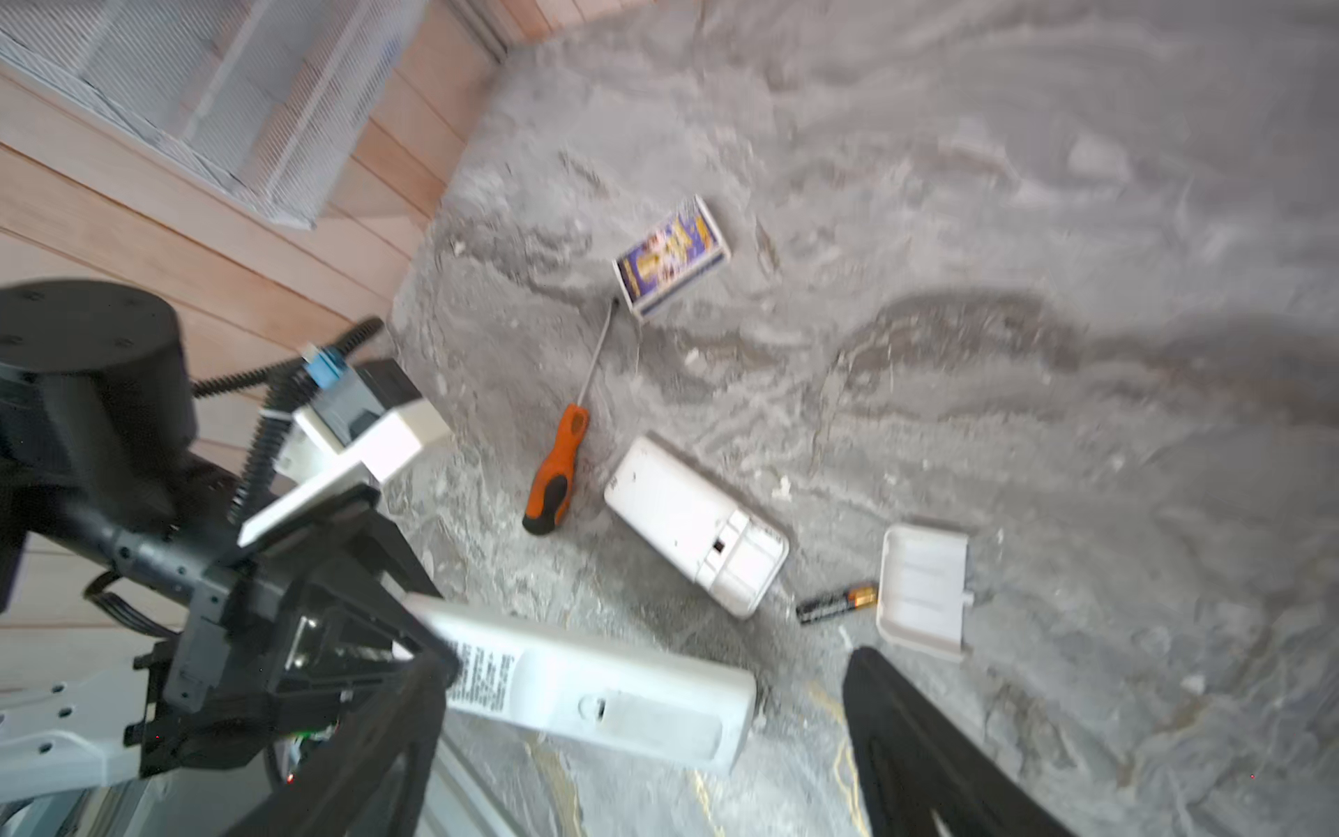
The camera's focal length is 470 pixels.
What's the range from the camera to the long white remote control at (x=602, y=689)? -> 21.8 cm
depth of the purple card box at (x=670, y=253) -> 37.8 cm
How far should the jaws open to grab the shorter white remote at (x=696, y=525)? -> 5.8 cm
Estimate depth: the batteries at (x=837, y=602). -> 25.5 cm
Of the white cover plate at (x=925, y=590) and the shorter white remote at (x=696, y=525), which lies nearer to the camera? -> The white cover plate
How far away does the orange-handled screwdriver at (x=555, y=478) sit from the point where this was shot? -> 36.2 cm
